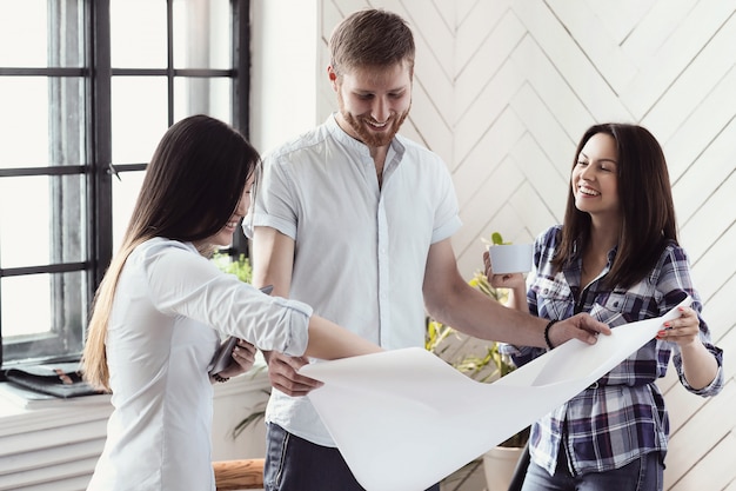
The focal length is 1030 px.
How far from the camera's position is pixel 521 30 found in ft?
11.6

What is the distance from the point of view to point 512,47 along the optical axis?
11.7ft

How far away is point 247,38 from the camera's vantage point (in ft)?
11.8

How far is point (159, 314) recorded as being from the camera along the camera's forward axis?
1.70 meters

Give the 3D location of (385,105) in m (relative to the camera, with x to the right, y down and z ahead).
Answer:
(0.04, -0.29, 2.13)

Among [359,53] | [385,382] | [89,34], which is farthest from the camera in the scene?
[89,34]

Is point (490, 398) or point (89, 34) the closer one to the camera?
point (490, 398)

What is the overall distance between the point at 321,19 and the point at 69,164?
93 centimetres

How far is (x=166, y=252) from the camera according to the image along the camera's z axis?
1678 mm

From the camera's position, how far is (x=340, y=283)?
2.16 meters

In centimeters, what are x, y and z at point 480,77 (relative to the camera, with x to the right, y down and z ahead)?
(40, -59, 366)

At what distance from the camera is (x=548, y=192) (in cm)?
348

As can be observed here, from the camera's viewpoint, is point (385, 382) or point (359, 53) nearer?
point (385, 382)

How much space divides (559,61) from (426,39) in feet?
1.56

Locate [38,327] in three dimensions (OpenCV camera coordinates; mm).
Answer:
(-1045, 261, 3275)

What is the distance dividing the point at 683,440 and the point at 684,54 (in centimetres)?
115

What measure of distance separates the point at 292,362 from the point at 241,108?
1.95 metres

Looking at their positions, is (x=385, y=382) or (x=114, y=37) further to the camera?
(x=114, y=37)

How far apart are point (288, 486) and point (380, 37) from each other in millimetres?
943

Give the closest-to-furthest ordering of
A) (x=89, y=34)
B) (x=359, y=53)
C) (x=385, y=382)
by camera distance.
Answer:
(x=385, y=382)
(x=359, y=53)
(x=89, y=34)

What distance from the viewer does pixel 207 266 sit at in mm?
1635

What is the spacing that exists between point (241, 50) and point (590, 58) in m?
1.19

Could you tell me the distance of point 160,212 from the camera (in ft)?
5.80
